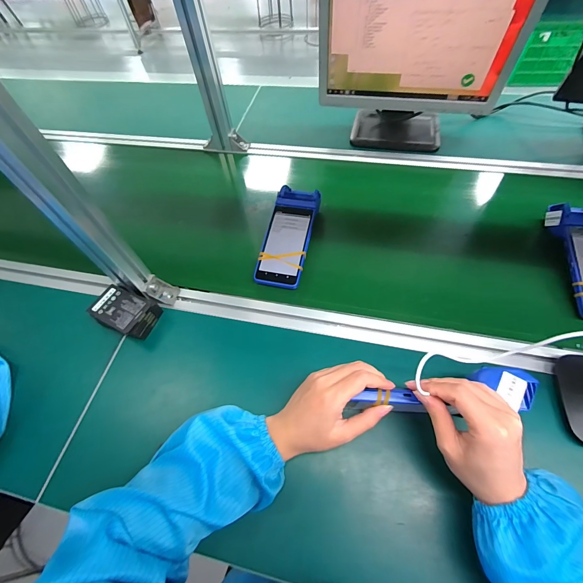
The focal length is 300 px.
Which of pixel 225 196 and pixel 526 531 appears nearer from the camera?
pixel 526 531

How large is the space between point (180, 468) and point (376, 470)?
237 mm

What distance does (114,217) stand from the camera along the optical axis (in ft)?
1.63

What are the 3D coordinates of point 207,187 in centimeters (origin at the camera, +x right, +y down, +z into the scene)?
(-18.1, -22.3, 65.1)

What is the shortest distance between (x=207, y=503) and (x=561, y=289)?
2.039 feet

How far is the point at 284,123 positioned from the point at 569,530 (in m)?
0.90

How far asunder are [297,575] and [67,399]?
460 mm

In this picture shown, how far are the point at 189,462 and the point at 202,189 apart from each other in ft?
1.69

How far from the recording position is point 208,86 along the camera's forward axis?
63.4 cm

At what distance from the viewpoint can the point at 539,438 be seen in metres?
0.42

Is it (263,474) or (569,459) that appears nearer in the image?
(263,474)

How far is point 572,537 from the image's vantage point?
266 millimetres

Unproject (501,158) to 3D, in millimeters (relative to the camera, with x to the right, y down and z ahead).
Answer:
(476, -300, 686)

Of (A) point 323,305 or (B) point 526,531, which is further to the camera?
(A) point 323,305

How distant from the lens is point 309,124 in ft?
2.62

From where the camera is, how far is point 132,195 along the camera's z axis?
0.56 metres

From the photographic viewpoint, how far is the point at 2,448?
43.6 cm

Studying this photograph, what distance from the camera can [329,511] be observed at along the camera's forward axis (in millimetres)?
359

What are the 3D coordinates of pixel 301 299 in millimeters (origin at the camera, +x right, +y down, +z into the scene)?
(17, 15, 531)

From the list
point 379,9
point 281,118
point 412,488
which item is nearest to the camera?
point 412,488

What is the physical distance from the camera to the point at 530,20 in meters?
0.52

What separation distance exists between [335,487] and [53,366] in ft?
1.67

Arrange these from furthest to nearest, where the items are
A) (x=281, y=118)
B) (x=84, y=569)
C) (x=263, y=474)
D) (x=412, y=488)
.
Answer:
(x=281, y=118), (x=412, y=488), (x=263, y=474), (x=84, y=569)
